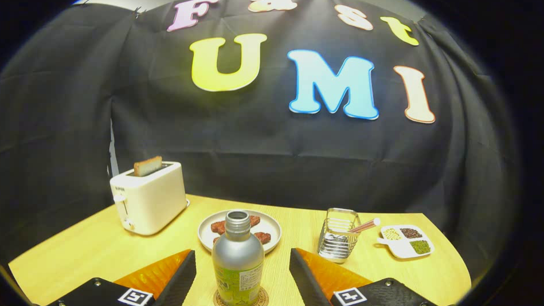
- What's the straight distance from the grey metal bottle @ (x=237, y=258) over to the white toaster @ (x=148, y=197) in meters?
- 0.328 metres
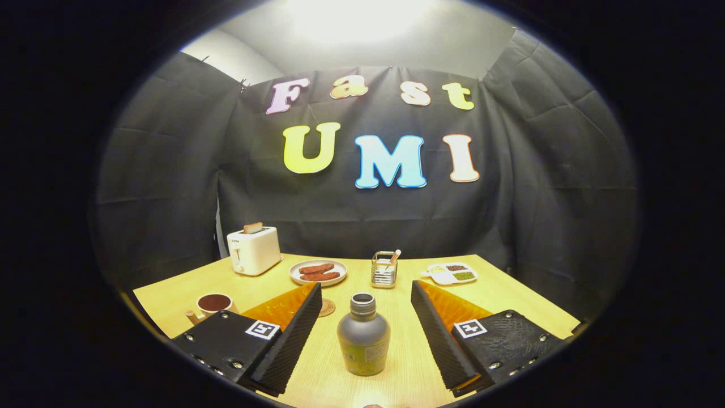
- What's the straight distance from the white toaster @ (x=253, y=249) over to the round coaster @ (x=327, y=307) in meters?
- 0.342 metres
